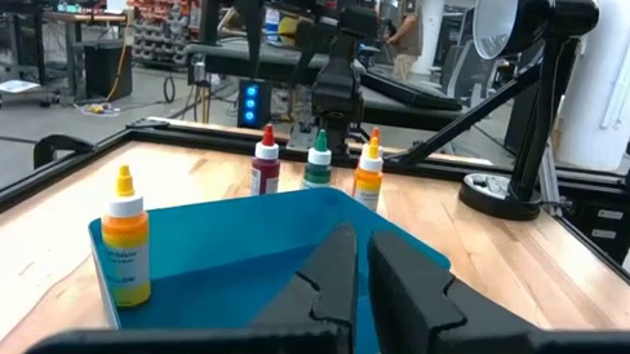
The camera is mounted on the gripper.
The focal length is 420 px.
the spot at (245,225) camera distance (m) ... 0.44
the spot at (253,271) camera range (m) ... 0.44
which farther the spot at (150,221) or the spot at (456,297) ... spot at (150,221)
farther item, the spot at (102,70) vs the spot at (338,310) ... spot at (102,70)
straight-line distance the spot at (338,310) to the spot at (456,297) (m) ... 0.02
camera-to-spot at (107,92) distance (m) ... 3.75
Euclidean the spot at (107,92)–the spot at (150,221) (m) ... 3.84
